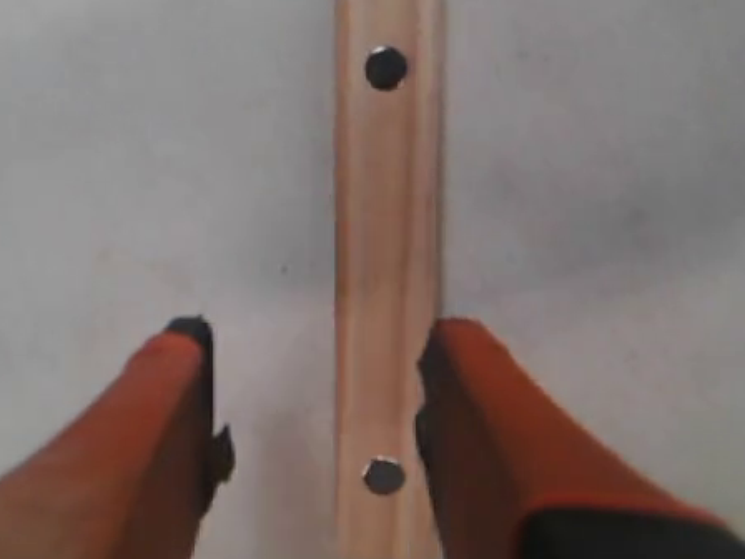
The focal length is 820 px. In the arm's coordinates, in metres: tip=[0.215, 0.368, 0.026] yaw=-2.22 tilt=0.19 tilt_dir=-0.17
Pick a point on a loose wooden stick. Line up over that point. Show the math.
Loose wooden stick: at (389, 228)
Spot straight below the gripper: (338, 300)
Offset right in the image: about 0.009 m
Offset up in the image: about 0.014 m
Image right, in the arm's axes = (cos(yaw), sin(yaw)) = (cos(-2.22), sin(-2.22)) = (-0.605, -0.797)
Image up, in the arm's axes = (-sin(yaw), cos(yaw)) = (0.797, -0.605)
Move = offset right * image right + offset up * image up = 0.009 * (-0.605, -0.797) + 0.014 * (0.797, -0.605) = (0.006, -0.016) m
New position = tip + move = (0.215, 0.368) + (0.006, -0.016) = (0.221, 0.352) m
Length of the move = sqrt(0.006^2 + (-0.016)^2) = 0.017 m
Lined up before the move (within 0.02 m)? 0.017 < 0.02, so yes
